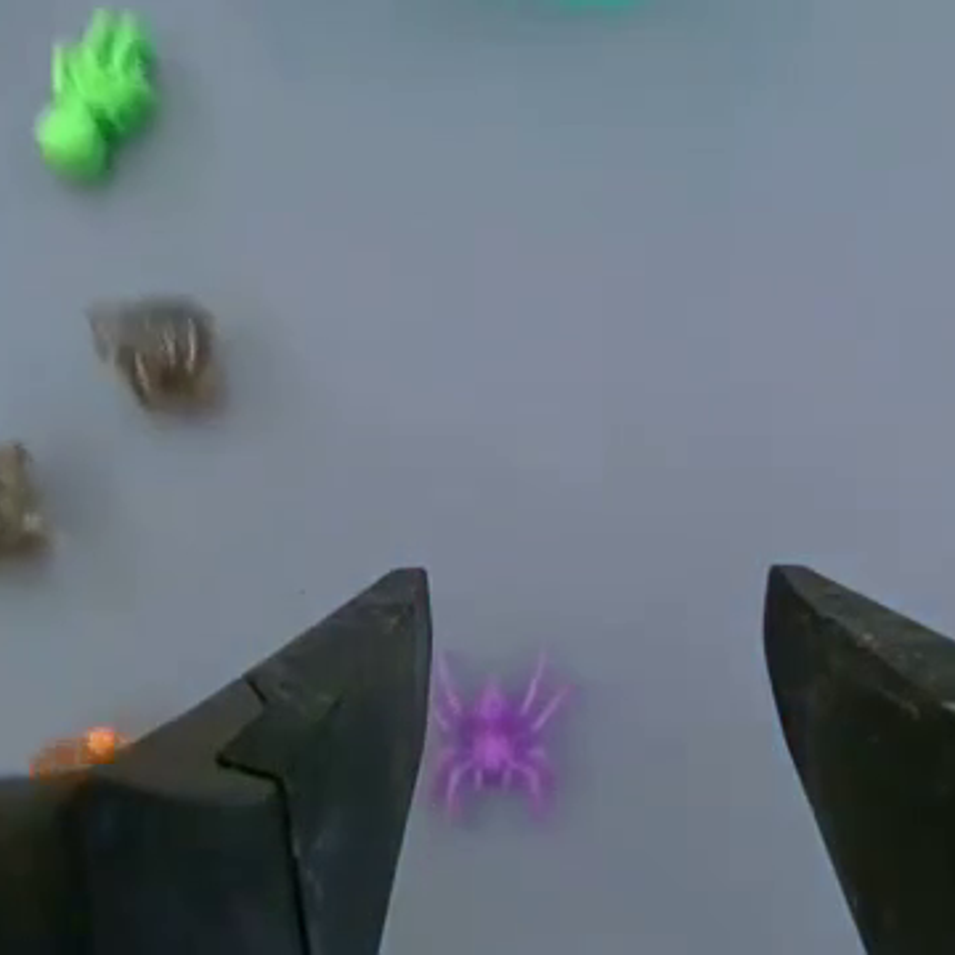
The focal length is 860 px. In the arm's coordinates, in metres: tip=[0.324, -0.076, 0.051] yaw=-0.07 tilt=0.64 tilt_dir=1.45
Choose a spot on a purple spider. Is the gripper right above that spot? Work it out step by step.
Purple spider: pixel (497, 736)
Where the gripper would land: (559, 656)
Offset right in the image ~ -0.011 m
Offset up in the image ~ -0.014 m
Image right, in the arm's axes = (cos(yaw), sin(yaw)) = (cos(-0.07), sin(-0.07)) = (0.998, -0.070)
Image up, in the arm's axes = (-sin(yaw), cos(yaw)) = (0.070, 0.998)
Move = offset right * image right + offset up * image up = -0.011 * (0.998, -0.070) + (-0.014) * (0.070, 0.998) = (-0.012, -0.013) m
New position = tip + move = (0.324, -0.076) + (-0.012, -0.013) = (0.312, -0.089) m
Length of the move = sqrt((-0.012)**2 + (-0.013)**2) = 0.018 m
Lined up (within 0.02 m)? 0.018 < 0.02, so yes
